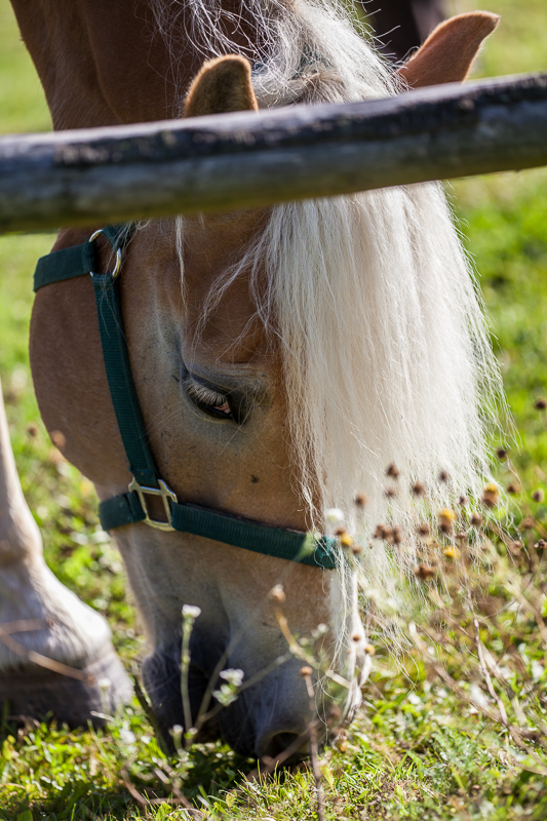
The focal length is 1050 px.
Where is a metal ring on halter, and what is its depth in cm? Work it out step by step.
Location: (118, 258)
Edges: (96, 231), (115, 278)
Size in the image = √((115 − 96)² + (278 − 231)²) = 51 px
True size ≈ 4.3 cm
Distance from the camera = focal length × true size ÷ size in the image = 1050 × 4.3 ÷ 51 = 88.5 cm
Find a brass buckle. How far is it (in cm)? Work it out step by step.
Location: (165, 499)
Edges: (133, 476), (171, 530)
Size in the image = √((171 − 133)² + (530 − 476)²) = 66 px
True size ≈ 5.5 cm
Distance from the camera = focal length × true size ÷ size in the image = 1050 × 5.5 ÷ 66 = 87.5 cm
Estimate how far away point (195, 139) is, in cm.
59.3
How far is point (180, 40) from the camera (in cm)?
88.1
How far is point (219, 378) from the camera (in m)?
0.804
